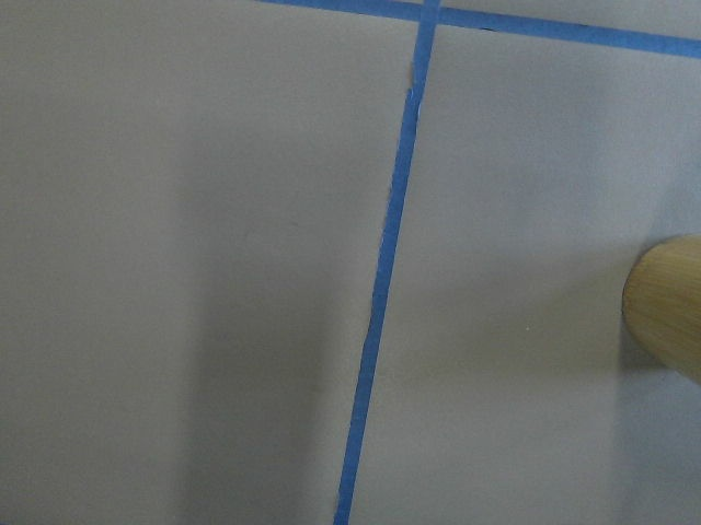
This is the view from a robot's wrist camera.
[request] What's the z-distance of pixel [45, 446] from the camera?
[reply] 14.1 inches
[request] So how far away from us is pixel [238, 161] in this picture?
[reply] 12.7 inches
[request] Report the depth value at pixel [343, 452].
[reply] 13.2 inches
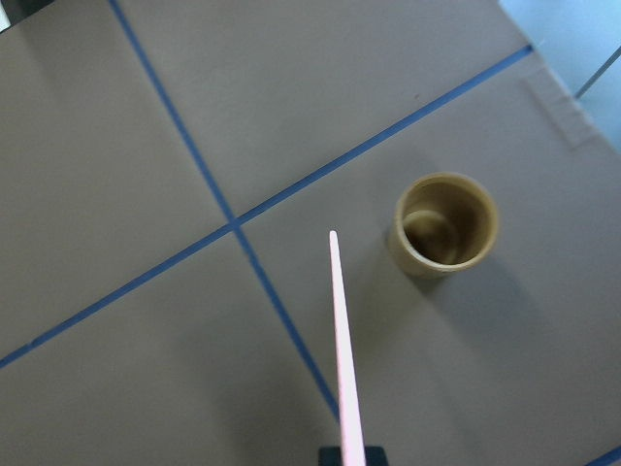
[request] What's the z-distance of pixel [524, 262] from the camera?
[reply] 18.5 inches
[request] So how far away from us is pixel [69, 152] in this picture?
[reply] 22.2 inches
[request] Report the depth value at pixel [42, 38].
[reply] 23.4 inches
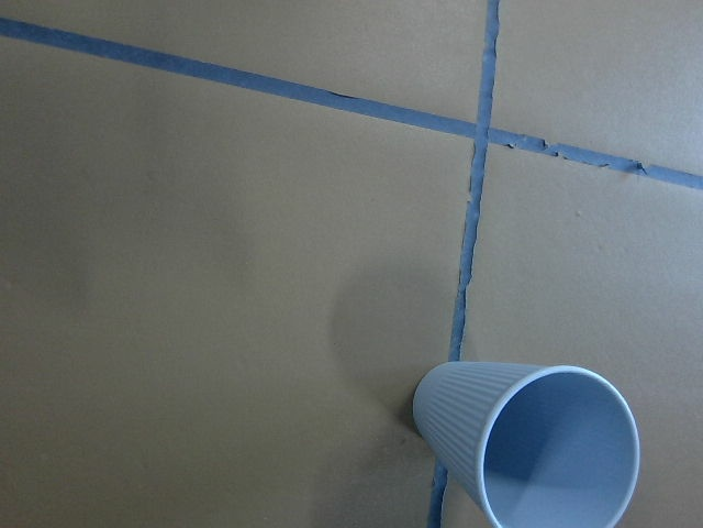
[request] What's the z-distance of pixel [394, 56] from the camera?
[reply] 12.6 inches
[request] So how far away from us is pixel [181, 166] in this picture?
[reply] 11.3 inches
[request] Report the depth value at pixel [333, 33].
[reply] 12.3 inches
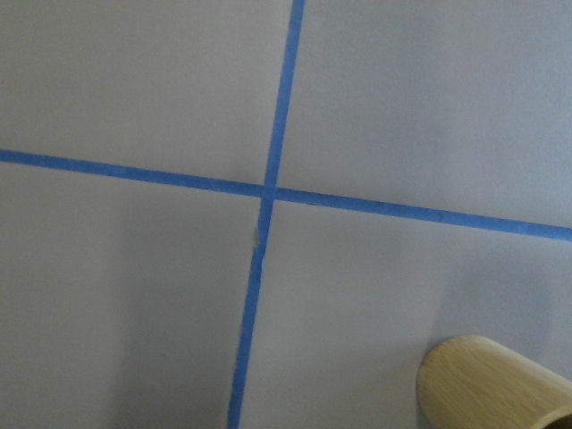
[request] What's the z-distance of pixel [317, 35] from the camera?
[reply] 13.1 inches
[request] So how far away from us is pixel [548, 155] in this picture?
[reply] 12.8 inches
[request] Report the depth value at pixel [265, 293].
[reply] 12.7 inches
